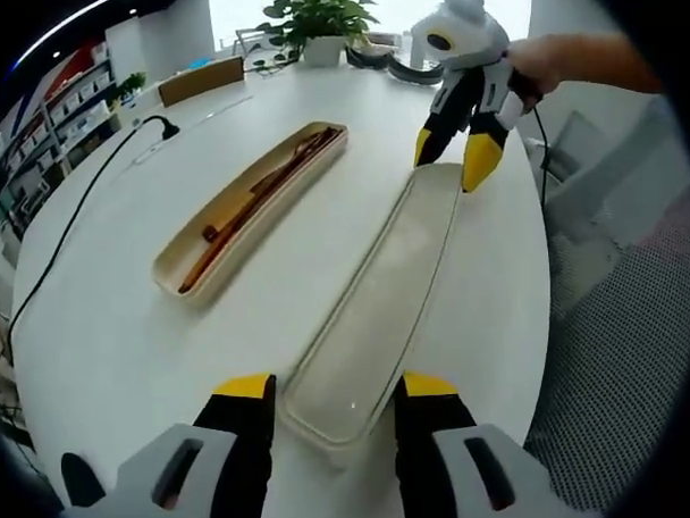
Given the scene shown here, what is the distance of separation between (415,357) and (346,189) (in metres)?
0.152

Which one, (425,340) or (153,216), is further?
(153,216)

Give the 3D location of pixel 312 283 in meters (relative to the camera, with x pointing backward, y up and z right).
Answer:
(-0.154, -0.016, -0.021)

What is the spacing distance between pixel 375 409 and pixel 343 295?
70 mm

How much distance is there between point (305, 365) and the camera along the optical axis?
0.117m

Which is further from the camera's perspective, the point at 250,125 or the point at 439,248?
the point at 250,125

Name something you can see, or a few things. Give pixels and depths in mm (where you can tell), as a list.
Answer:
- plug (167,133): 310 mm
- matching cream oblong cutlery case (250,205): 182 mm
- potted green plant (320,15)

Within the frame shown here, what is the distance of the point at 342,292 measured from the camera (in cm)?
14.9

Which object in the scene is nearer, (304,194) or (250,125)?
(304,194)

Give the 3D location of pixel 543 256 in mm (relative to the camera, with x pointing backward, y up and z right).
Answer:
(-177, 4, 195)

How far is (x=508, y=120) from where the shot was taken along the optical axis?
131 mm

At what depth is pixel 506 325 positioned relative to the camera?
13.8 cm

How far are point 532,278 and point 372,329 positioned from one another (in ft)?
0.507

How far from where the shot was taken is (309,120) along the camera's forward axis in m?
0.311

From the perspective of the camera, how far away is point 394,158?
0.249m

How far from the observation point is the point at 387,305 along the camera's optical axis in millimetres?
135

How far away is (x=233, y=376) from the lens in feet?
0.382

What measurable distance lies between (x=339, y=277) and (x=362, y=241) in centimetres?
3.5
